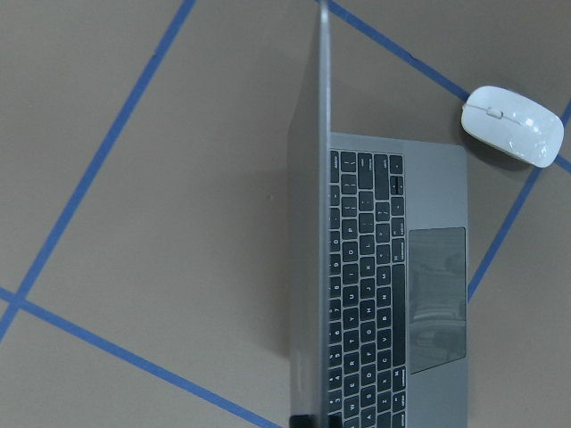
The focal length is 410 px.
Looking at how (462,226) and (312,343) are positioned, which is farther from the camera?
(462,226)

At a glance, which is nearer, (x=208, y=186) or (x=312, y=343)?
(x=312, y=343)

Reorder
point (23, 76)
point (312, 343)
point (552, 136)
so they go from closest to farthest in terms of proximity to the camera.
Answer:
point (312, 343) < point (23, 76) < point (552, 136)

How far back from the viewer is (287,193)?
421 millimetres

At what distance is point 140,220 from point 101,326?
111 millimetres

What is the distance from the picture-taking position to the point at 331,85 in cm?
42.0

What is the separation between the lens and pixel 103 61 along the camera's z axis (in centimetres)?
39.0

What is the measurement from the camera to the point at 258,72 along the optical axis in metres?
0.41

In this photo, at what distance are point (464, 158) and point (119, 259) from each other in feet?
1.21

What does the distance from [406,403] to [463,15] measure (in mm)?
405

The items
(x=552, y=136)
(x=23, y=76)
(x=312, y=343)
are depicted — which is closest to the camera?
(x=312, y=343)

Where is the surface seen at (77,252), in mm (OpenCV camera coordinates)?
(-200, 36, 398)

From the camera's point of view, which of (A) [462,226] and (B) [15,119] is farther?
(A) [462,226]

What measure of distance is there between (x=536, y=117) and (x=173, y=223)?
0.39 metres

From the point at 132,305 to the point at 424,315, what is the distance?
11.53 inches

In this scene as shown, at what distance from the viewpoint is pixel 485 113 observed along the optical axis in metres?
0.42

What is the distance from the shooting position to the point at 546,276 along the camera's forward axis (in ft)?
1.51

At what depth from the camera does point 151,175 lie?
0.40m

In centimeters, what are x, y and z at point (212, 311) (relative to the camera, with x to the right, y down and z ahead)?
(-7.4, 9.7, 41.9)

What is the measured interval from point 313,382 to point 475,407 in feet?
1.23

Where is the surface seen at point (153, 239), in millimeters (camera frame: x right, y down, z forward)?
(-130, 23, 407)

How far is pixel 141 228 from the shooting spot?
0.41 m

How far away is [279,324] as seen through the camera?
429mm
